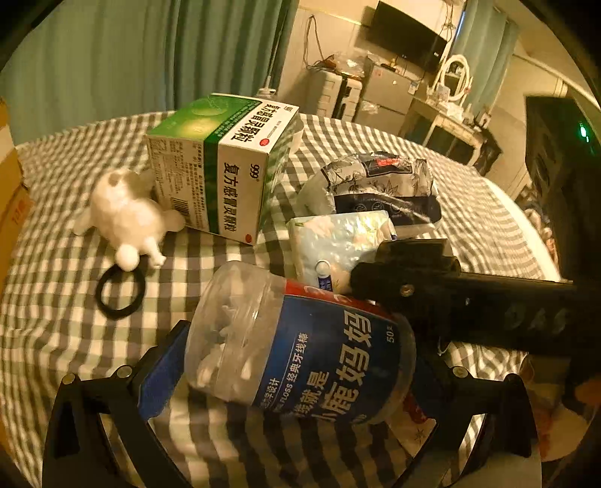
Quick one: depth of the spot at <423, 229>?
16.4 cm
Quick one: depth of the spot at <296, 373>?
7.1 cm
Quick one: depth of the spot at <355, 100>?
132.2 cm
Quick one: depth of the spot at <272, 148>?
11.4 cm
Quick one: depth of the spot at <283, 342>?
7.4 cm
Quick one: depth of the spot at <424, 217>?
16.3 cm
